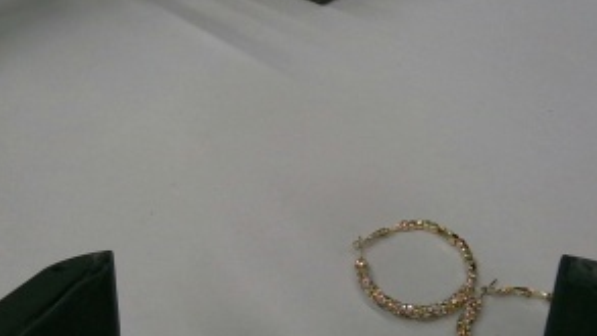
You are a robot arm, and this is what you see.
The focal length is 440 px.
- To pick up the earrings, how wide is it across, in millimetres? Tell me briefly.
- I'd put it at 43 mm.
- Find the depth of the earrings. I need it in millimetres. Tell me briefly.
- Estimated at 163 mm.
